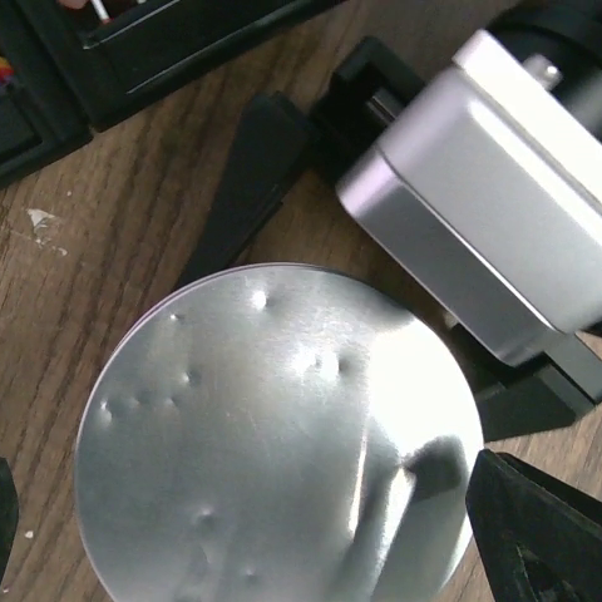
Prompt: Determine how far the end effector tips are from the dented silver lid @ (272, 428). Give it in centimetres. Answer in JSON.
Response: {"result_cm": 1.2}

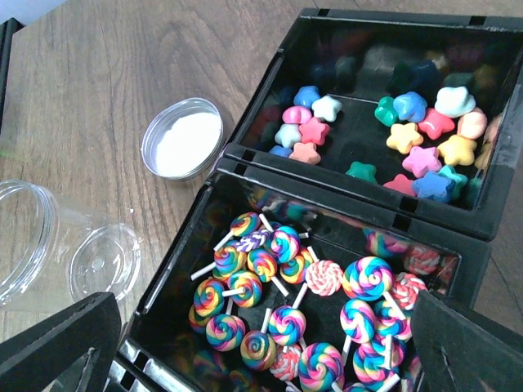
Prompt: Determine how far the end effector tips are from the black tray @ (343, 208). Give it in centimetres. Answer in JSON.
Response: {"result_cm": 7.6}

